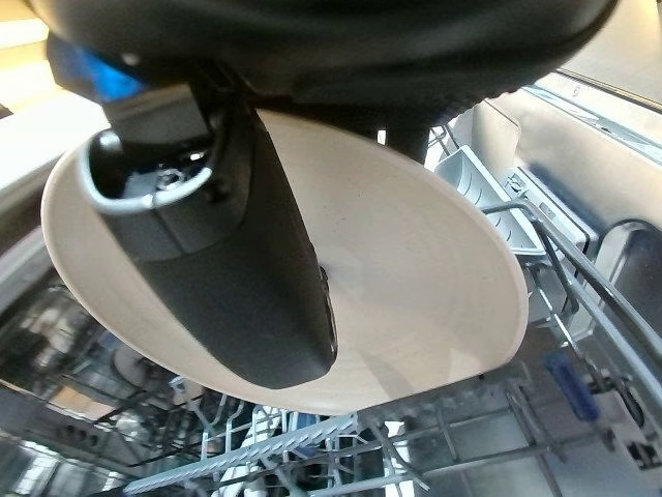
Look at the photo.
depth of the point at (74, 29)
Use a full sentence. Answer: The estimated depth of the point at (74, 29) from the camera is 4.2 centimetres.
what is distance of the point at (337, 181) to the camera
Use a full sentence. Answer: By my estimate, the point at (337, 181) is 9.7 centimetres from the camera.
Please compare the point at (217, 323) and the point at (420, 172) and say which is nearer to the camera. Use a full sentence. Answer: In this photo, of the point at (217, 323) and the point at (420, 172), the one closer to the camera is the point at (217, 323).
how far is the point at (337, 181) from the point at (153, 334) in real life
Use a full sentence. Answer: The direct distance between the point at (153, 334) and the point at (337, 181) works out to 14.1 centimetres.
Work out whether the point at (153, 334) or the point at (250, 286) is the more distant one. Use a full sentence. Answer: Ranking the point at (153, 334) and the point at (250, 286) by depth, the farther comes out as the point at (153, 334).
